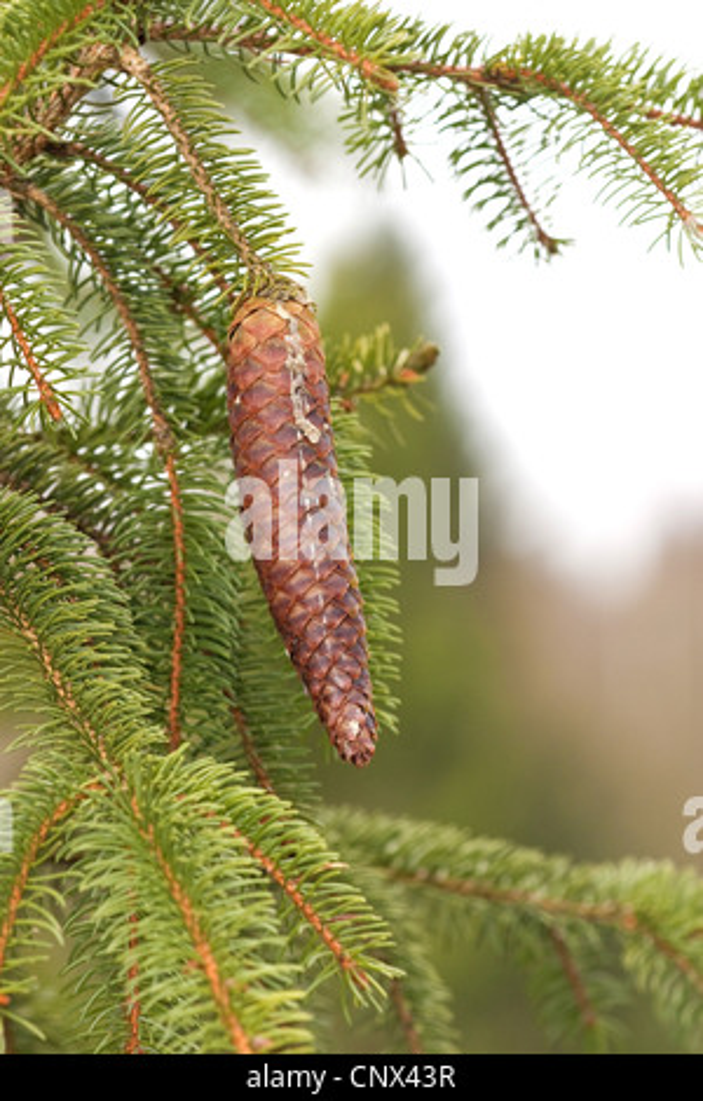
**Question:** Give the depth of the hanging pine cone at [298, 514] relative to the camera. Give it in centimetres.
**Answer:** 51 cm.

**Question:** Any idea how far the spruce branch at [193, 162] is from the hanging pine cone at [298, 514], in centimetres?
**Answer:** 10 cm.

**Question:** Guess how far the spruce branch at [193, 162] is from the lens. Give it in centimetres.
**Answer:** 52 cm.

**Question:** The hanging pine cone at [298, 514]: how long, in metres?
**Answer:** 0.13 m.

